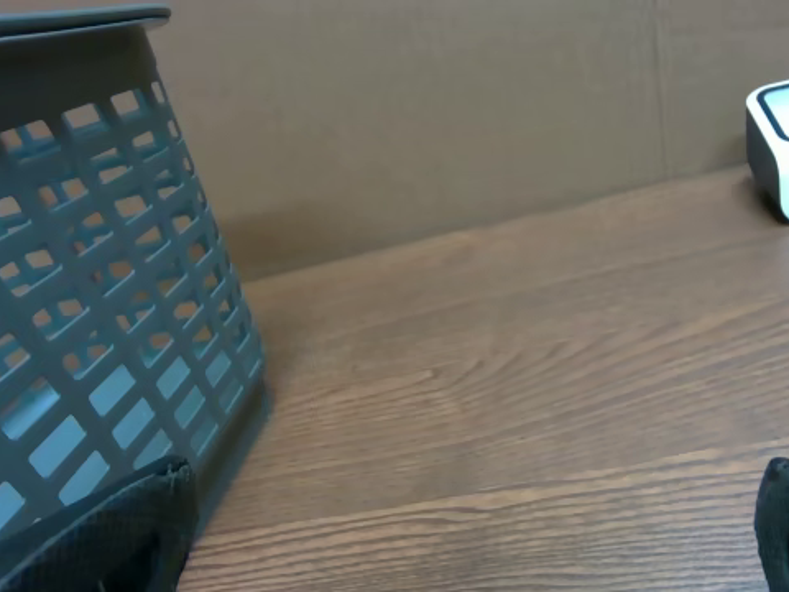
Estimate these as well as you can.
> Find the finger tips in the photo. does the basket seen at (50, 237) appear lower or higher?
higher
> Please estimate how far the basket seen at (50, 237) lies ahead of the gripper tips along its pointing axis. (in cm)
about 15.0 cm
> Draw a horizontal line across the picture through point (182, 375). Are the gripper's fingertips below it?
yes
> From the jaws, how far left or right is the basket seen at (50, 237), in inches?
7.3 in to the left
